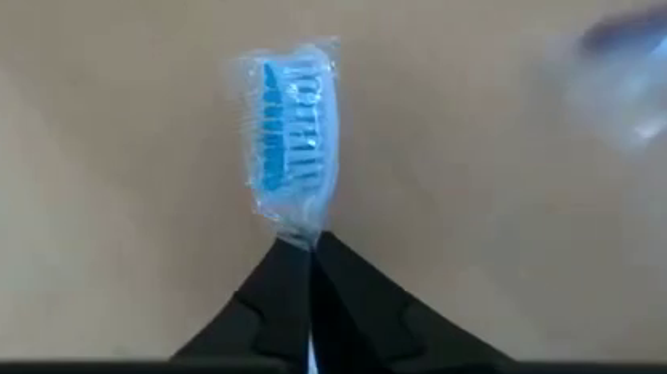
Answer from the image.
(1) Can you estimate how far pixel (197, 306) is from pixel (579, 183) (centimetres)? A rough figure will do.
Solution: 8 cm
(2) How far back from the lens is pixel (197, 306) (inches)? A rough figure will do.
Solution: 4 in
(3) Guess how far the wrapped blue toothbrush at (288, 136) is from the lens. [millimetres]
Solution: 100 mm
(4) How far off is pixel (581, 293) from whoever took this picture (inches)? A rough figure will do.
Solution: 4 in
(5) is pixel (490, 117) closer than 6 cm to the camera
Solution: no
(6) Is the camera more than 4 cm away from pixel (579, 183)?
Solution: yes
